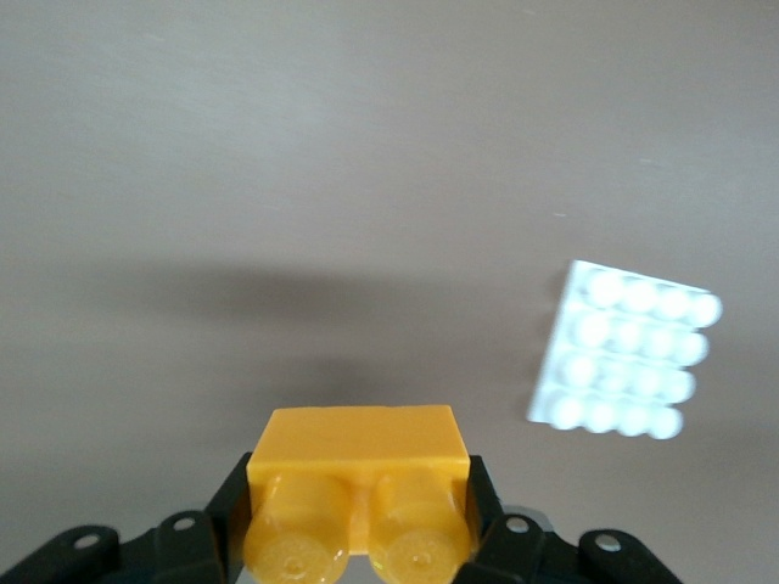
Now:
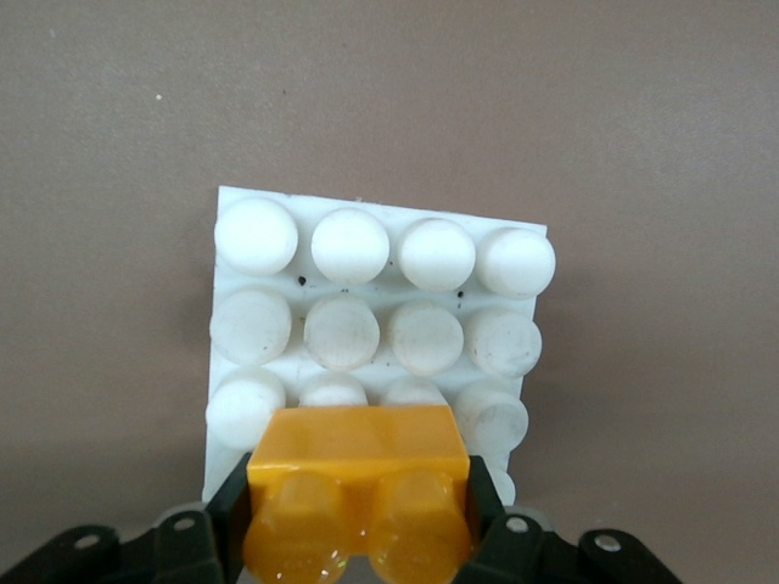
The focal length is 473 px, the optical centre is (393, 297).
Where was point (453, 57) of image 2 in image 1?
[684, 205]
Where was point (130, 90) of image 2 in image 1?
[550, 209]
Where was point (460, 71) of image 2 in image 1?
[686, 211]
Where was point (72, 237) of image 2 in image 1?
[507, 277]
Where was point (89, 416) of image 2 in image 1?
[489, 370]
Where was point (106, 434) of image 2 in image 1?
[493, 380]
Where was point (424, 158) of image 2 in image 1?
[662, 252]
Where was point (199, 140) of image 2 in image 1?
[572, 235]
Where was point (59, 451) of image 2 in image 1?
[470, 387]
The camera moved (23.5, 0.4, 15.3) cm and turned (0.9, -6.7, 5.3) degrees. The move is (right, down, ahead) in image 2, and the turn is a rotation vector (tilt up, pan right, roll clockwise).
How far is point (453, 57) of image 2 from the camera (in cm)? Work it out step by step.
Match in image 1: (684, 205)
Lens distortion: small
Without the rotation = (684, 205) rotated by (-0.9, 6.7, -5.3) degrees = (755, 174)
Shift in x = 755 - 453 = 302 px
Pixels from centre = 755 - 393 = 362 px
Depth = (focal length * move right - pixels from centre * move ahead) / shift = (473 * 23.5 - 362 * 15.3) / 302 = (11115.5 - 5538.6) / 302 = 5576.9 / 302 = 18.5 cm
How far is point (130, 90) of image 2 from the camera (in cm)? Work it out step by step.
Match in image 1: (550, 209)
Lens distortion: small
Without the rotation = (550, 209) rotated by (-0.9, 6.7, -5.3) degrees = (604, 195)
Shift in x = 604 - 130 = 474 px
Pixels from centre = 604 - 393 = 211 px
Depth = (focal length * move right - pixels from centre * move ahead) / shift = (473 * 23.5 - 211 * 15.3) / 474 = (11115.5 - 3228.3) / 474 = 7887.2 / 474 = 16.6 cm
